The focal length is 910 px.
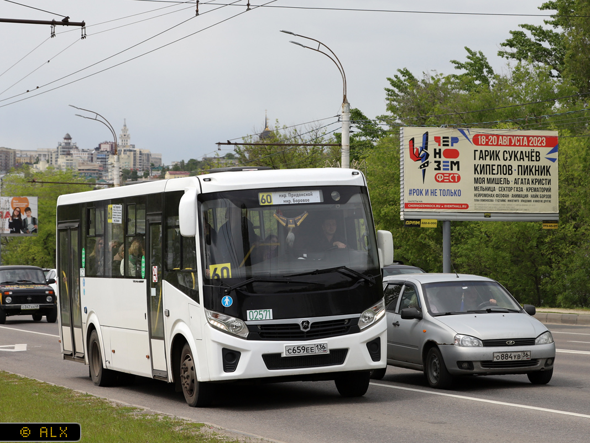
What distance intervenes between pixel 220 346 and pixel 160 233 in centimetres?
208

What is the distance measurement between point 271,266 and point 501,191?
87.9 ft

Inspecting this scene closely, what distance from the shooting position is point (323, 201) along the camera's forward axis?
10772mm

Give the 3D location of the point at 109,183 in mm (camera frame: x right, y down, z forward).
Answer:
(-11039, -2251, 53942)

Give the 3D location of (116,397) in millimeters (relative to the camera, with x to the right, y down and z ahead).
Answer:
(-2382, 2349, 12147)

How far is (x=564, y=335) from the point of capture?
22.8 m

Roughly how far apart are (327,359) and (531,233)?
98.7 ft

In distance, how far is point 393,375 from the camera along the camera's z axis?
14172 mm

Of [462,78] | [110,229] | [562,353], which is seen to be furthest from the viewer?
[462,78]

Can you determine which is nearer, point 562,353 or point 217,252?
point 217,252

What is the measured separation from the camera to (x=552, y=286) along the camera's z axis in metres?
38.3

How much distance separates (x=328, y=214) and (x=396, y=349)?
132 inches

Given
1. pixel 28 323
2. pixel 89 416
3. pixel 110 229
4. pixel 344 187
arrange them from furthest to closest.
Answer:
pixel 28 323, pixel 110 229, pixel 344 187, pixel 89 416

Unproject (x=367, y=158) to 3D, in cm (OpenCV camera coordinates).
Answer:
(438, -380, 5476)

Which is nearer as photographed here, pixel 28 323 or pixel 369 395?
pixel 369 395

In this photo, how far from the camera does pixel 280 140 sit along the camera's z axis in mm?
60804

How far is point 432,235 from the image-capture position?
4469 centimetres

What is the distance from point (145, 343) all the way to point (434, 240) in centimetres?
3430

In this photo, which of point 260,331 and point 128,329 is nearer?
point 260,331

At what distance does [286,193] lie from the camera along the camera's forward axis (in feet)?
35.1

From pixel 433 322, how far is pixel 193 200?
390 centimetres

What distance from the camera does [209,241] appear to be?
33.9ft

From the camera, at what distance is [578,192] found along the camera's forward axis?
36.2m
